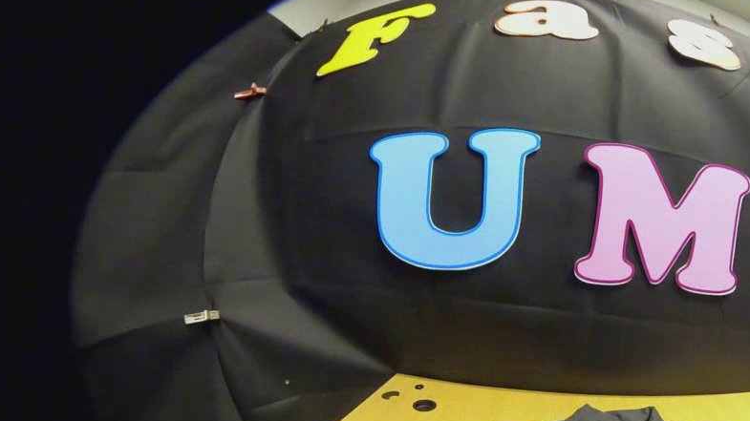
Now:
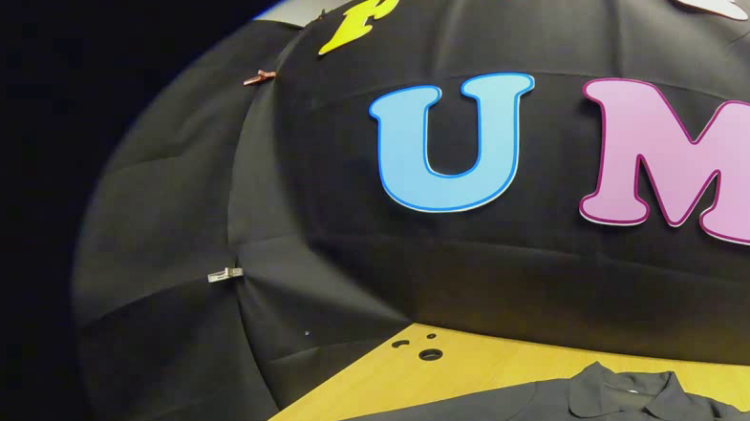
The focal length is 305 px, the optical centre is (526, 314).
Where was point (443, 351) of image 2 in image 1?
[436, 402]
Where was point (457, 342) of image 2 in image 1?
[446, 392]
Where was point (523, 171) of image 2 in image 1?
[523, 233]
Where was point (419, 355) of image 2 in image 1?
[413, 406]
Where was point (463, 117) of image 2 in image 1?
[469, 172]
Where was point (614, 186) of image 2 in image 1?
[606, 249]
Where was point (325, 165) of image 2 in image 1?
[314, 205]
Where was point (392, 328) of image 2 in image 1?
[376, 379]
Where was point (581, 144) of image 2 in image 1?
[578, 207]
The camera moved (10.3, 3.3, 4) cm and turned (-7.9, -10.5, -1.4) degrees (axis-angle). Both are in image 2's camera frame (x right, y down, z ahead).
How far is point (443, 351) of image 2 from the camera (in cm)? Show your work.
Match in image 1: (436, 402)
Lens distortion: too large to triangulate
Depth: about 65.2 cm
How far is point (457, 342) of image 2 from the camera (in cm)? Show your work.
Match in image 1: (446, 392)
Lens distortion: too large to triangulate
Depth: about 69.8 cm
